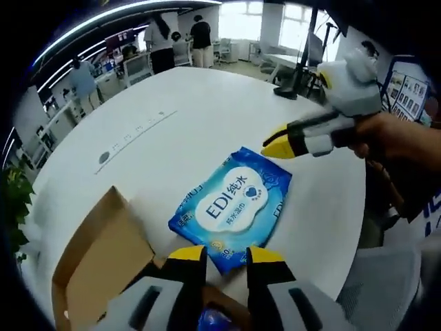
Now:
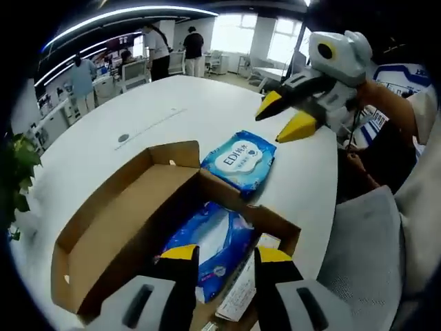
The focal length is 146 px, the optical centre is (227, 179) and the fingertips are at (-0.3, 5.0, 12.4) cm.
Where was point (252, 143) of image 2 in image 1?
[255, 171]
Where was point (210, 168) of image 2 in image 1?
[187, 222]
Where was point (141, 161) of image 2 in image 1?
[109, 203]
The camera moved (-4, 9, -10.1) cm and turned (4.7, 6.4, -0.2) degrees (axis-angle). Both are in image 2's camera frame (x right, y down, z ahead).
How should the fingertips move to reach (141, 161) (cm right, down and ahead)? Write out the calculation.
Same point in image 1: (109, 203)
Lens distortion: too large to triangulate
Depth ≈ 25.7 cm
Right of the camera ≈ -17.4 cm
Down from the camera ≈ -3.8 cm
Offset = (right, down, depth) − fingertips = (-17.4, -3.8, 25.7) − (-0.3, 5.0, 12.4) = (-17.1, -8.8, 13.3) cm
Would the fingertips close on that exact spot? no
